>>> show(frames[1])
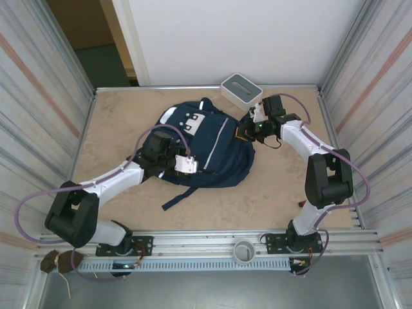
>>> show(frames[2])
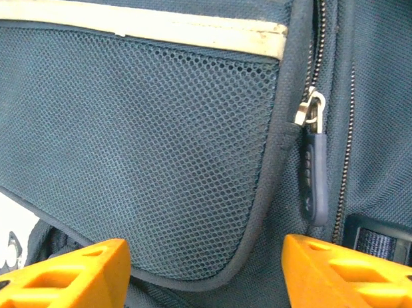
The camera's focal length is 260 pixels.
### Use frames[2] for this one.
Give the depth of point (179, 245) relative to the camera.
about 10.4 cm

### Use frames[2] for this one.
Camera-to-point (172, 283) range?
about 10.6 cm

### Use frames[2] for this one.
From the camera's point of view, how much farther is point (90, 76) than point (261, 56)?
about 2.9 cm

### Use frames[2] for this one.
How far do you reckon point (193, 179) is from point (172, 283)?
about 4.6 cm

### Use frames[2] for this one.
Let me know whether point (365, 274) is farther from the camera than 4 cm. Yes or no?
yes

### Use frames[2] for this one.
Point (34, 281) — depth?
about 6.4 cm

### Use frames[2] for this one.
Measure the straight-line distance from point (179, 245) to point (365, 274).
about 6.4 cm

